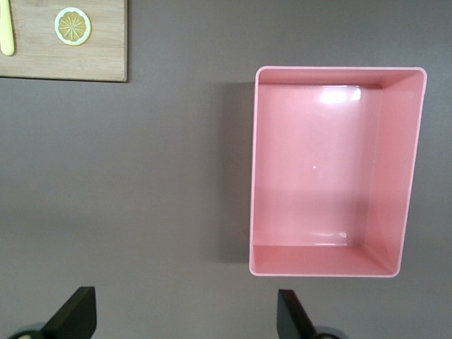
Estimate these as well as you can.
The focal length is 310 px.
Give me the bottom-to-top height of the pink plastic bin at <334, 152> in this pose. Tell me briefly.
It's 85 millimeters tall.

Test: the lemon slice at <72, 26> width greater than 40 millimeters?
yes

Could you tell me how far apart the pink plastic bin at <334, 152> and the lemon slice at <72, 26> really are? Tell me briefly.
I'd say 495 millimeters.

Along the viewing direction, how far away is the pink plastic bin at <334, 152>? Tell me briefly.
The depth is 550 millimeters.

